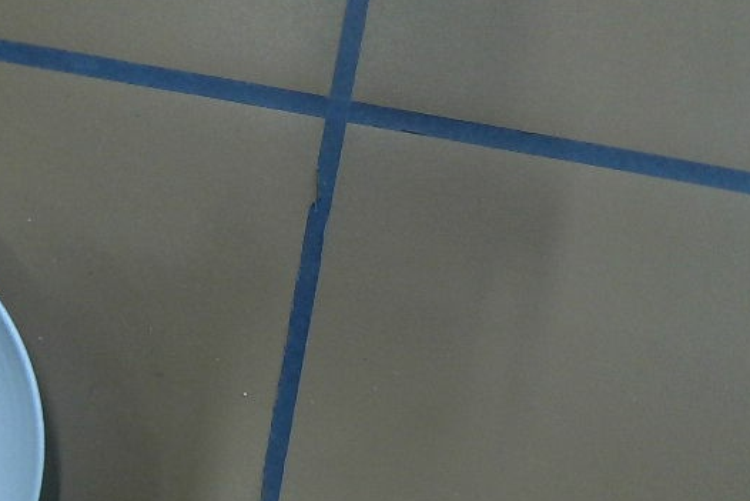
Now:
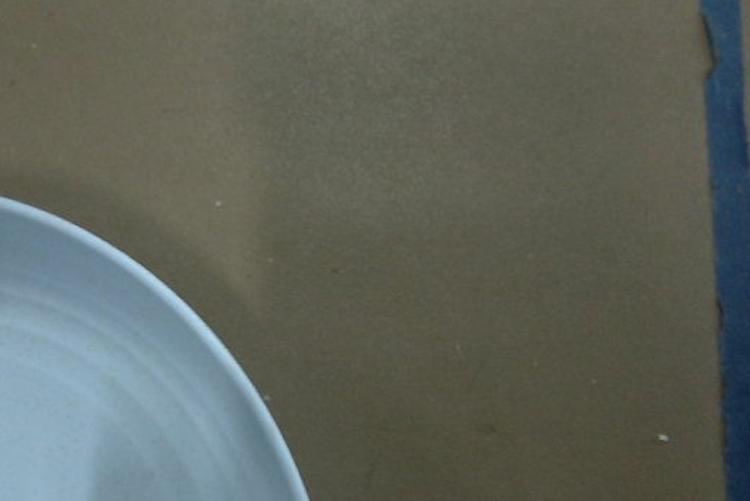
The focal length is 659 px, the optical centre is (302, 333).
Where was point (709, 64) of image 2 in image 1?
[314, 200]
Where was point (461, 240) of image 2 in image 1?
[163, 269]
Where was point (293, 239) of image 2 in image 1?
[70, 249]
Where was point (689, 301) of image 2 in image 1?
[274, 326]
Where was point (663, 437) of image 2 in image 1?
[245, 393]
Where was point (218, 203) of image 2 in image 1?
[29, 219]
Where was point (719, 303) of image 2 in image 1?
[289, 329]
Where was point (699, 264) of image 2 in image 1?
[284, 307]
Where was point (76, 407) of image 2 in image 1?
out of view
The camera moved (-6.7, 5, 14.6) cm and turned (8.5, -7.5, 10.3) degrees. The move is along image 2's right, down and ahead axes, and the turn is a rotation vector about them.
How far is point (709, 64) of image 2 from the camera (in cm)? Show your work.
Same point in image 1: (314, 200)
Lens distortion: small
With the camera's turn undone = (314, 200) rotated by (-8.5, 7.5, -10.3) degrees = (384, 291)
Parallax in x = 384 - 709 = -325 px
Pixels from centre = 384 - 302 = 82 px
Depth = (focal length * move right - pixels from centre * move ahead) / parallax = (659 * (-6.7) - 82 * 14.6) / (-325) = (-4415.3 - 1197.2) / (-325) = -5612.5 / (-325) = 17.3 cm
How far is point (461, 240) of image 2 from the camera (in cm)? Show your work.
Same point in image 1: (163, 269)
Lens distortion: small
With the camera's turn undone = (163, 269) rotated by (-8.5, 7.5, -10.3) degrees = (251, 385)
Parallax in x = 251 - 461 = -210 px
Pixels from centre = 251 - 302 = -51 px
Depth = (focal length * move right - pixels from centre * move ahead) / parallax = (659 * (-6.7) - (-51) * 14.6) / (-210) = (-4415.3 - (-744.6)) / (-210) = -3670.7 / (-210) = 17.5 cm
